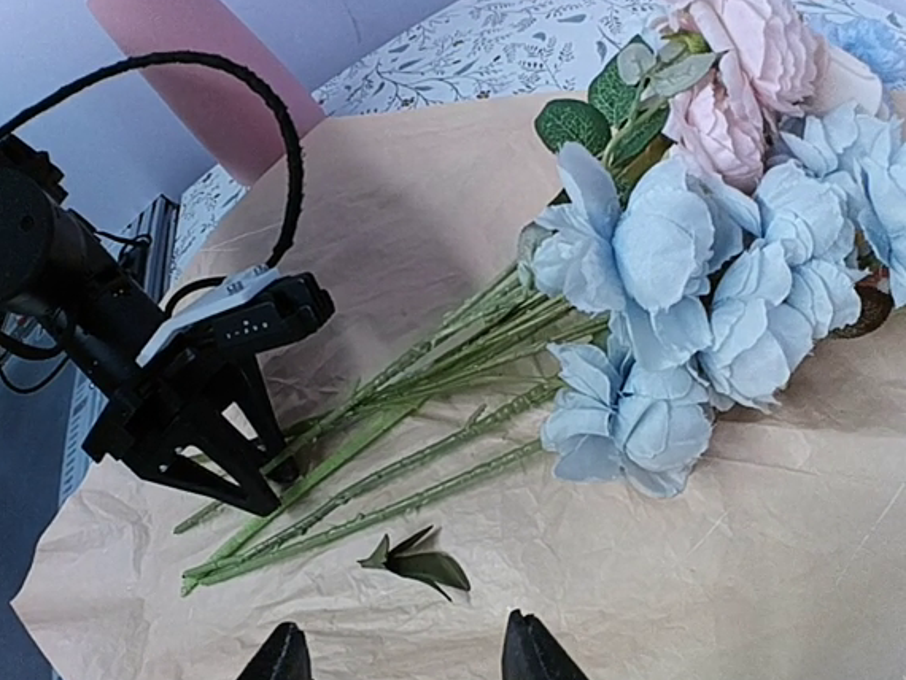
Input: If the leaf @ x=565, y=123 were moved farther out on its current side of the gripper, which way would it go in the image, right or left?
Output: Right
Input: To push the blue bloom @ x=628, y=421 aside, should the gripper travel along the left or right part of the frame?
Output: Right
